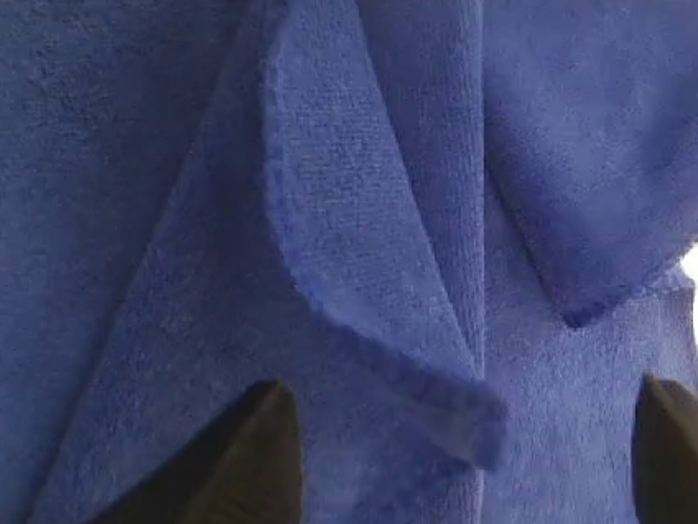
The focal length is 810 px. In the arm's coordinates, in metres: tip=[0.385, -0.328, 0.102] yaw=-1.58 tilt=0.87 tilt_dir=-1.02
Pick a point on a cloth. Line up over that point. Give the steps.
Cloth: pixel (382, 139)
Where the gripper would land: (234, 390)
Offset right in the image ≈ 0.022 m
Offset up in the image ≈ 0.052 m
Image right, in the arm's axes = (cos(yaw), sin(yaw)) = (cos(-1.58), sin(-1.58)) = (-0.009, -1.000)
Image up, in the arm's axes = (-sin(yaw), cos(yaw)) = (1.000, -0.009)
Move = offset right * image right + offset up * image up = 0.022 * (-0.009, -1.000) + 0.052 * (1.000, -0.009) = (0.052, -0.022) m
Target = tip + move = (0.385, -0.328) + (0.052, -0.022) = (0.437, -0.350) m
Length of the move = sqrt(0.052^2 + (-0.022)^2) = 0.056 m
Lined up to begin with (within 0.02 m)? 0.056 >= 0.02, so no
